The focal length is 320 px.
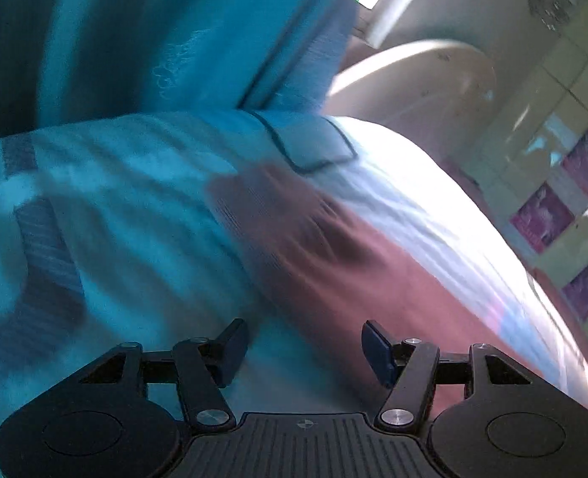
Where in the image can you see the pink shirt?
[347, 271]

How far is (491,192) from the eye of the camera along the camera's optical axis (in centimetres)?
212.7

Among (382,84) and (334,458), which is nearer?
(334,458)

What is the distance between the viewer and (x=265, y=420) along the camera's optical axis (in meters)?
0.061

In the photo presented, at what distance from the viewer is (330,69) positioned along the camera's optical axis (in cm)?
41.4

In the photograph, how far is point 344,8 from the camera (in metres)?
0.347

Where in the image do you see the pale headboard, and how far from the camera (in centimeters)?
(427, 81), 76.6 centimeters

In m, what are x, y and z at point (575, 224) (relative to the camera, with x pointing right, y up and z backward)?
(2.164, 0.143, -1.714)

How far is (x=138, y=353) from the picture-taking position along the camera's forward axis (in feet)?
0.281

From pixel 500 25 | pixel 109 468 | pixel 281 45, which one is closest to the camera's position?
pixel 109 468

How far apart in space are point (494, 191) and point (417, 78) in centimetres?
186.0

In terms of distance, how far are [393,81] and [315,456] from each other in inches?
31.46

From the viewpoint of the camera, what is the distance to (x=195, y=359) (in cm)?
8.8

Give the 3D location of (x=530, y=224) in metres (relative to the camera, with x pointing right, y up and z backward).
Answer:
(1.840, 0.139, -1.971)

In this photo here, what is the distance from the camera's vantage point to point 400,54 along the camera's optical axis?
617 millimetres

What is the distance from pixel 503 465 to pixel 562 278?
9.198ft

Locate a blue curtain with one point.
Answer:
(145, 39)

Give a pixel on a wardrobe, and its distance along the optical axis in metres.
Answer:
(558,161), 1.715 metres

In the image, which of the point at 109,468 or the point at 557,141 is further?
the point at 557,141

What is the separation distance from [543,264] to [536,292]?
223.9 cm

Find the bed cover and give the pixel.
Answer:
(107, 229)

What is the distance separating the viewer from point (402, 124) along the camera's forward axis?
0.887 metres
